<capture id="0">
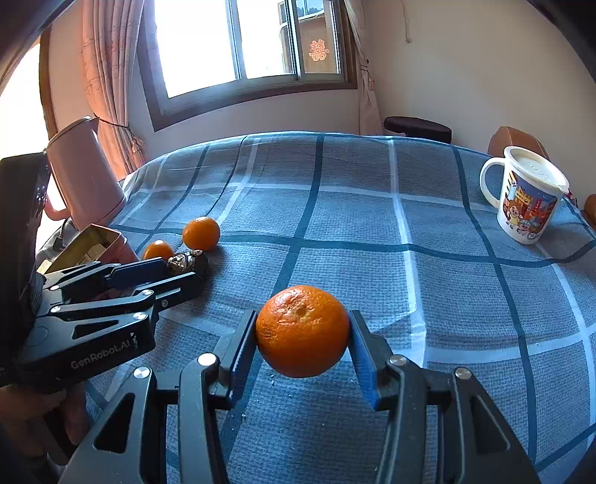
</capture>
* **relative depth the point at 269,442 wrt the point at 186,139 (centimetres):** -90
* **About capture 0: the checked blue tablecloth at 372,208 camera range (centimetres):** 25
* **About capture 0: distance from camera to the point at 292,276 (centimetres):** 19
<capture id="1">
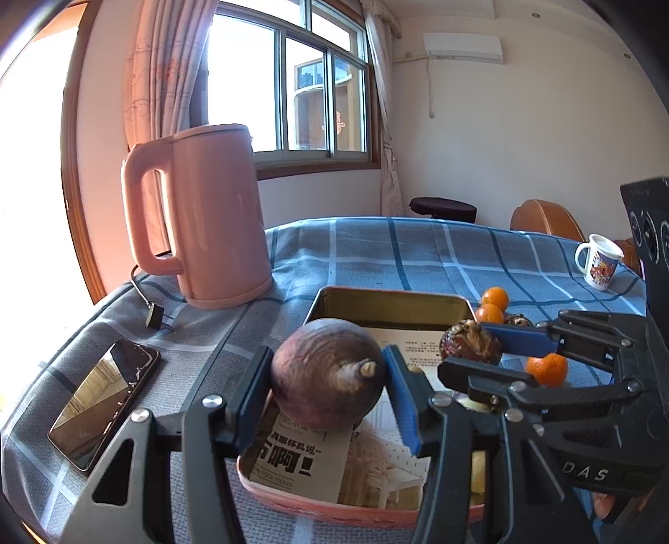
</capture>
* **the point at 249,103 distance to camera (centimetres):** 106
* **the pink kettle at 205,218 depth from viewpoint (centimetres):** 27
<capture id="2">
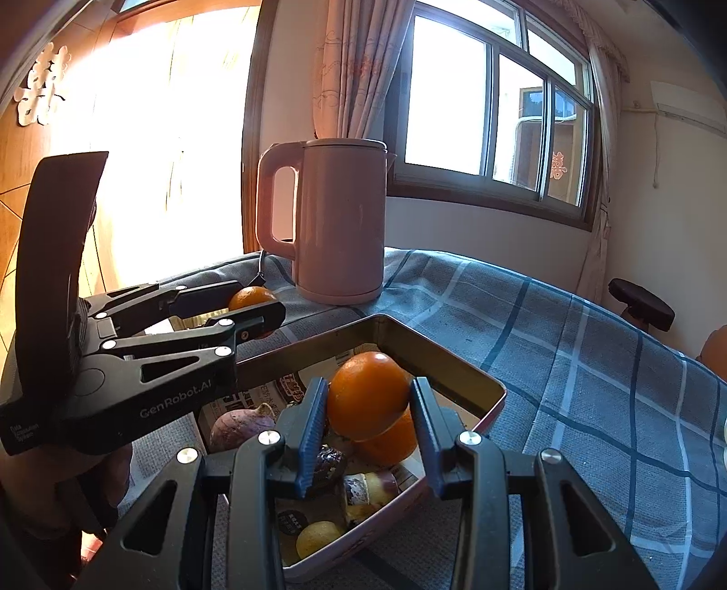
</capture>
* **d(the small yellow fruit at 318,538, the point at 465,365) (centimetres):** 17
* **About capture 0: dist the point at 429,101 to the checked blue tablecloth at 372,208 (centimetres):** 224
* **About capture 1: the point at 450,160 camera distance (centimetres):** 207
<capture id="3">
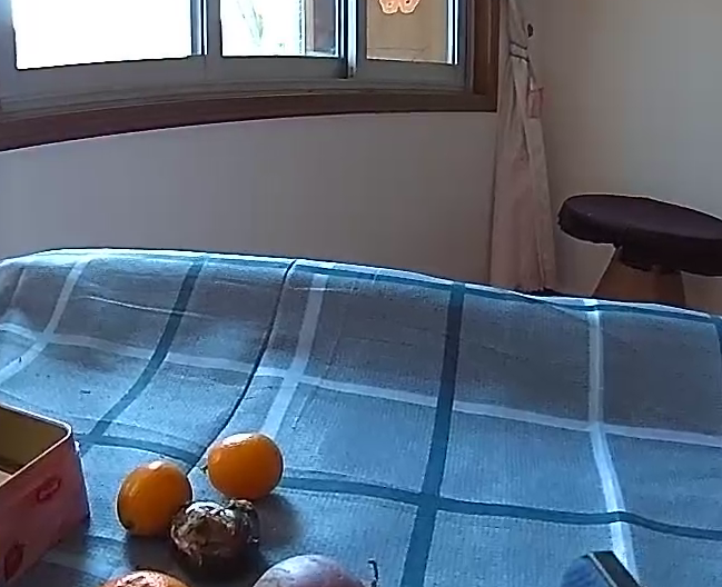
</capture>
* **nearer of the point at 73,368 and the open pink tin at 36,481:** open pink tin at 36,481
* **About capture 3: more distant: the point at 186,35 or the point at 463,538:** point at 186,35
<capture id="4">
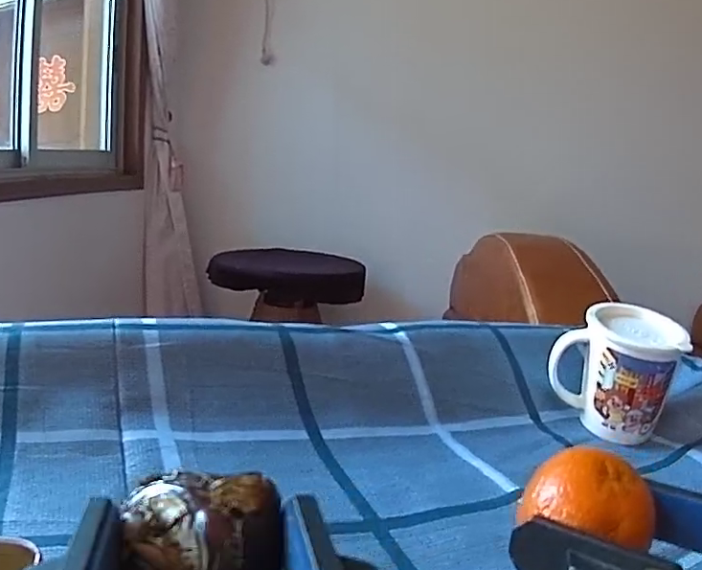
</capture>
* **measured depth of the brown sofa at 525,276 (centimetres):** 144
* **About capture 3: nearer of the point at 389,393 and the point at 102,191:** point at 389,393
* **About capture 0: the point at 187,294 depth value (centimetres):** 15
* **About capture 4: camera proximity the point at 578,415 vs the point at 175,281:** point at 578,415
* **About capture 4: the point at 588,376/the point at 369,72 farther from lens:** point at 369,72
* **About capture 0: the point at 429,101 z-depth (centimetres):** 155
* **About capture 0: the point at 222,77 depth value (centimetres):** 102
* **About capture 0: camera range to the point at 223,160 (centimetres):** 34
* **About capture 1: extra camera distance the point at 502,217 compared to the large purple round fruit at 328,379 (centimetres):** 191
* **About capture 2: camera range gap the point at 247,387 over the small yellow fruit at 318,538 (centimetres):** 11
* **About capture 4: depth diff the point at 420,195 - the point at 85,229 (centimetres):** 60
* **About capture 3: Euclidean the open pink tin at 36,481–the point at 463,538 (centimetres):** 21
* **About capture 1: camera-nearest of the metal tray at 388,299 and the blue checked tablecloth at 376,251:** metal tray
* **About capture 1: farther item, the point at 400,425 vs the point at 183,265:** point at 183,265
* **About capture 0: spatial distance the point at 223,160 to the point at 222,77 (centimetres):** 121
